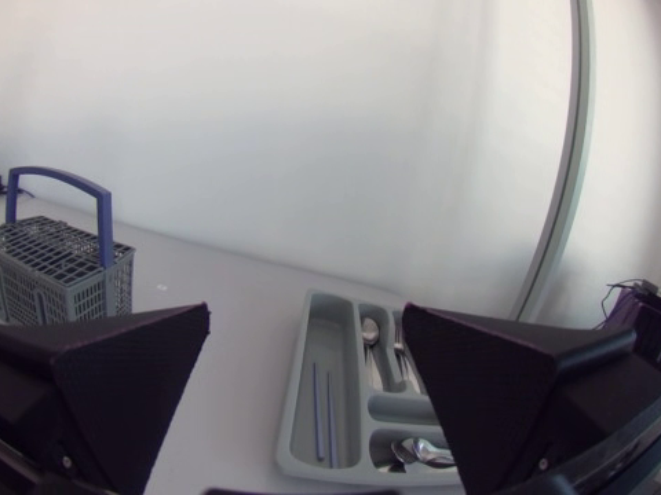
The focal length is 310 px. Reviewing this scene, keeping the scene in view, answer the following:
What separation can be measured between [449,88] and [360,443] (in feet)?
2.620

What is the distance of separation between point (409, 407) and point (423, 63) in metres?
0.760

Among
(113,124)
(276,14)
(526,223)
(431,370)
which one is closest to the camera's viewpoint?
(431,370)

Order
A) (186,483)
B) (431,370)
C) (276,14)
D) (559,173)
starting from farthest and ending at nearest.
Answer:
(276,14)
(559,173)
(186,483)
(431,370)

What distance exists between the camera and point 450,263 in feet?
2.758

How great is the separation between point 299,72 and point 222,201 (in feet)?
1.250

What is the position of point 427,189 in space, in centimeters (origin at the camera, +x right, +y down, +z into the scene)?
(25.4, -14.9, 77.8)

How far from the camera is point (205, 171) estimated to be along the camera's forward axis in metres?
0.733

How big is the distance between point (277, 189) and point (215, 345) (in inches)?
17.66

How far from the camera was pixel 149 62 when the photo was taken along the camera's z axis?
63.2 cm

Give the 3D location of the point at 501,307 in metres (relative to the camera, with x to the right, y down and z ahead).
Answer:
(0.557, 0.199, 0.897)

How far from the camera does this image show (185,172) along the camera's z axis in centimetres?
73.0

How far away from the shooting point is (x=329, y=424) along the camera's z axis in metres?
0.332

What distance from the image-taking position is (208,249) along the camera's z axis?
2.487 feet

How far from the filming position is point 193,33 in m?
0.621

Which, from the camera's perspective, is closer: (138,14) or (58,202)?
(138,14)

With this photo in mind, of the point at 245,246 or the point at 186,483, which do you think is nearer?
the point at 186,483

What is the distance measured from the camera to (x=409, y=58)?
675mm

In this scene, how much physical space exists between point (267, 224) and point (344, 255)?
213mm

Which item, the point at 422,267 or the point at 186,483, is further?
the point at 422,267

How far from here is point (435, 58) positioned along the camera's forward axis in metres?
0.676

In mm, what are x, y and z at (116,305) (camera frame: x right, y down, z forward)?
(-275, 80, 333)

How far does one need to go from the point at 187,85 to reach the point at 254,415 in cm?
75.5
